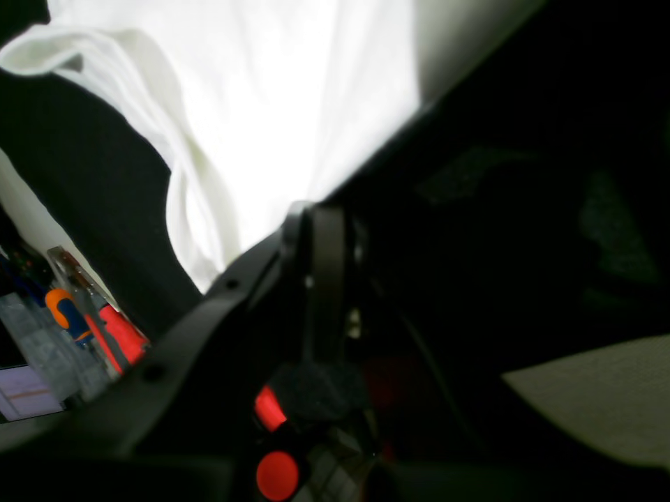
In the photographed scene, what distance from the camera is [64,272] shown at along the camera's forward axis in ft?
1.23

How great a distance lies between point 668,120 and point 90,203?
11.86 inches

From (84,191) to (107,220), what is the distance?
0.091 ft

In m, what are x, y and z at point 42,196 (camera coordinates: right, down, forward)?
(-0.260, -0.049, 0.326)

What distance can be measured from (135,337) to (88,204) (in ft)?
0.43

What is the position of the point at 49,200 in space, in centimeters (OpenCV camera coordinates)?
(-24.5, -4.3, 31.6)

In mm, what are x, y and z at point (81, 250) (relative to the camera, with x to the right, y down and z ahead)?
(-225, 0, 326)

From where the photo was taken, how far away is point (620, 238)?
3.69 inches

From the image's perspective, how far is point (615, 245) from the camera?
9.5 centimetres

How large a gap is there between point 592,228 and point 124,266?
0.28 metres

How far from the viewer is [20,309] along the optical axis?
555 millimetres

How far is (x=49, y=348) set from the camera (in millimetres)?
537

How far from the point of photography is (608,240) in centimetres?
9.6

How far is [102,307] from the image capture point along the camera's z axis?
0.36m

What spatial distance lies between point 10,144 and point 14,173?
0.185ft

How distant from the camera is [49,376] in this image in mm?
543

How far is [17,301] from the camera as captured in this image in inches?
22.03
